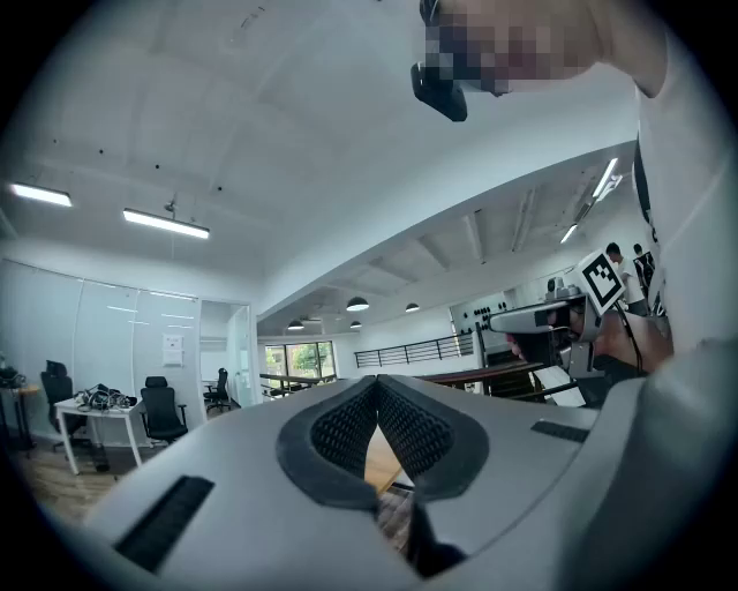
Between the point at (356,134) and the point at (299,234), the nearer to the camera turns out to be the point at (356,134).
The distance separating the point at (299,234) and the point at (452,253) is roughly 4.74 m.
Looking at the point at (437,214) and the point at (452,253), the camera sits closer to the point at (437,214).
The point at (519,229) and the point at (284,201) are 5.68 m apart.
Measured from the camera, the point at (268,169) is 1.87 m away.
